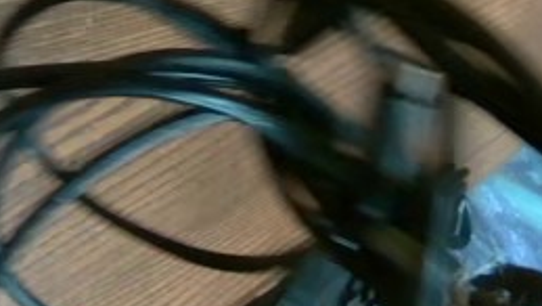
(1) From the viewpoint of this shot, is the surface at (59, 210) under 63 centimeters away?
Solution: Yes.
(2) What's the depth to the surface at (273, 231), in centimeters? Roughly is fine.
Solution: 48 centimeters from the camera.
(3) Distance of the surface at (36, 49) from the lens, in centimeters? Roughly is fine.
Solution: The camera is 27 centimeters from the surface at (36, 49).
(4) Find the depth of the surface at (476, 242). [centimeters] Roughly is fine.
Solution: The depth is 124 centimeters.
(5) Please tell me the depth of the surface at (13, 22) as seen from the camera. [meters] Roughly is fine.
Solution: It's roughly 0.26 meters from the lens.
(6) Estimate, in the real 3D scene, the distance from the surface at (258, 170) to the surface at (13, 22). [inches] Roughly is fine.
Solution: Estimated: 8 inches.
